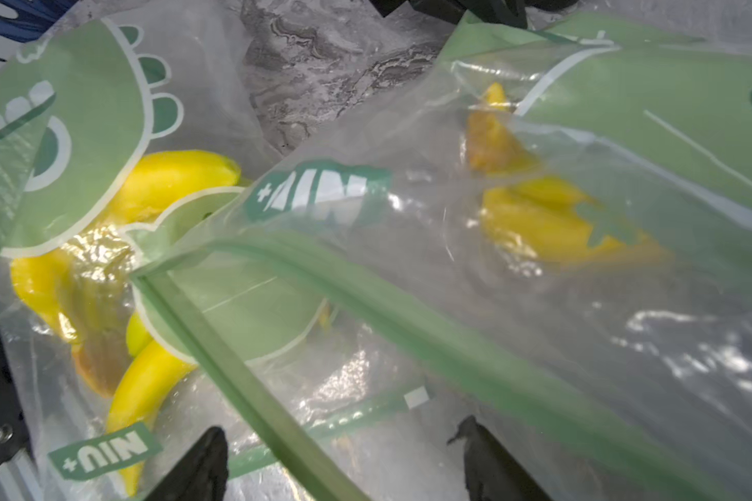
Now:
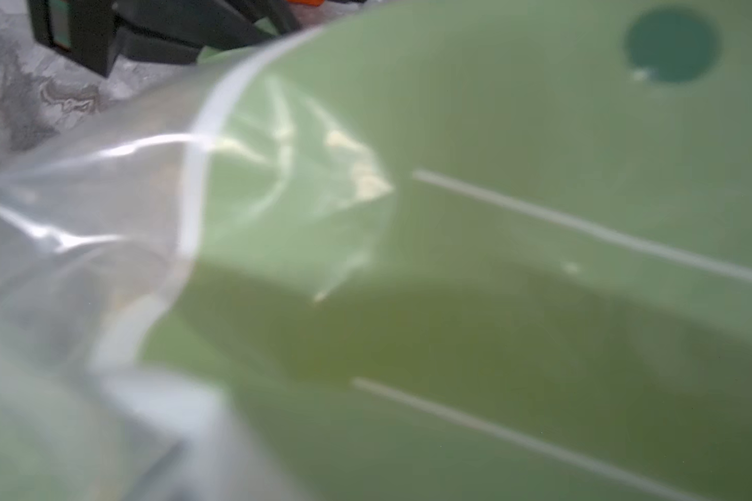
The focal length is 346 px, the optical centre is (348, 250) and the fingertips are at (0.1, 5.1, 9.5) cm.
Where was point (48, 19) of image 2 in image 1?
out of view
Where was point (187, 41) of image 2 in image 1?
[463, 5]
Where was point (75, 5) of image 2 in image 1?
out of view
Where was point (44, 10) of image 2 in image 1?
out of view
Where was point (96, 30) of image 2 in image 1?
out of view
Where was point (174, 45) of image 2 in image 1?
[452, 6]
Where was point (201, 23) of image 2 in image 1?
out of view
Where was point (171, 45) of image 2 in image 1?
[450, 5]
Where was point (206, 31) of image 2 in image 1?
[481, 2]
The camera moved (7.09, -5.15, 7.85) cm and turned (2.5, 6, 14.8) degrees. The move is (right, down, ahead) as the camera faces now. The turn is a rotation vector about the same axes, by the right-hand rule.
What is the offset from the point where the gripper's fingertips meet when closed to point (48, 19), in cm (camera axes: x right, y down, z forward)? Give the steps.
In image 1: out of view, so can't triangulate
Depth by eye ≈ 13.6 cm
Right of the camera ≈ -11.9 cm
Down from the camera ≈ -8.5 cm
From the fingertips = (right, down, depth) − fingertips = (-11.9, -8.5, 13.6) − (0.1, 5.1, 9.5) = (-12.0, -13.6, 4.1) cm
Is that point where the fingertips would close? no
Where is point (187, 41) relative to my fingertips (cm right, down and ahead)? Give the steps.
In image 1: (463, 5)
Lens distortion: small
Without the rotation = (463, 5) rotated by (-2.5, -6, -14.8) degrees = (361, 16)
Disparity in x = 361 − 187 = 174 px
Pixels from centre = 361 − 348 = 13 px
Depth = (focal length × move right − pixels from centre × move ahead) ÷ disparity = (346 × 7.09 − 13 × 7.85) ÷ 174 = (2453.14 − 102.05) ÷ 174 = 2351.09 ÷ 174 = 13.5 cm
Right of the camera ≈ -6.3 cm
Down from the camera ≈ -7.6 cm
From the fingertips = (right, down, depth) − fingertips = (-6.3, -7.6, 13.5) − (0.1, 5.1, 9.5) = (-6.4, -12.7, 4.0) cm
Is that point where the fingertips would close? no
